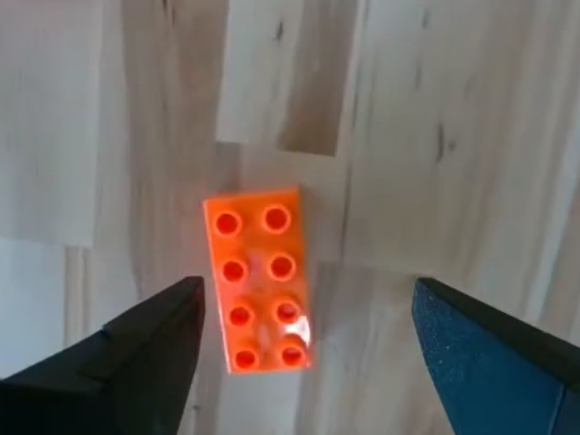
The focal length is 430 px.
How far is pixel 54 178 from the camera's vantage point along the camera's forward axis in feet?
0.523

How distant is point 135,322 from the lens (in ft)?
0.253

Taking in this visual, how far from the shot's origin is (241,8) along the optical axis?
0.147 metres

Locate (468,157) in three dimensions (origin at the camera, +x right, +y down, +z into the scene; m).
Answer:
(0.064, -0.021, 0.155)

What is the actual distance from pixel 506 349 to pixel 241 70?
4.77 inches

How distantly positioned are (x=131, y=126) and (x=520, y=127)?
14.0 cm

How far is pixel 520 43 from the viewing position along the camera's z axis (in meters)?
0.148

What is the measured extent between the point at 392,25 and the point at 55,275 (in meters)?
0.158

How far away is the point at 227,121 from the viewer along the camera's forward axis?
0.154m

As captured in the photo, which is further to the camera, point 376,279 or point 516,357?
point 376,279

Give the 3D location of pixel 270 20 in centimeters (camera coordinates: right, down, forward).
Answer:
(-0.7, -6.8, 14.8)

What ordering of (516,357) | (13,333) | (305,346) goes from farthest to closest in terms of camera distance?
1. (13,333)
2. (305,346)
3. (516,357)

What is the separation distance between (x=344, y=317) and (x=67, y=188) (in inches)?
4.67

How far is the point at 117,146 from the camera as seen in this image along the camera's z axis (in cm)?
15.7

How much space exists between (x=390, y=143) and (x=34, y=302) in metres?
0.154

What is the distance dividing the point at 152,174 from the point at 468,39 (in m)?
0.122

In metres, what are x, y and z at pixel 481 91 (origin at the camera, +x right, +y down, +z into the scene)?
(0.067, -0.044, 0.151)

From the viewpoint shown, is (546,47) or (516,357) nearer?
(516,357)

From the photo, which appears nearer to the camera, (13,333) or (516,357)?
(516,357)

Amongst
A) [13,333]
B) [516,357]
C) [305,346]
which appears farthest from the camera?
[13,333]

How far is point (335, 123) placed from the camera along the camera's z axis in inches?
6.05

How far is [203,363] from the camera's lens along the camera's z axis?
172 millimetres

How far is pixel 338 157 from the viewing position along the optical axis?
156mm
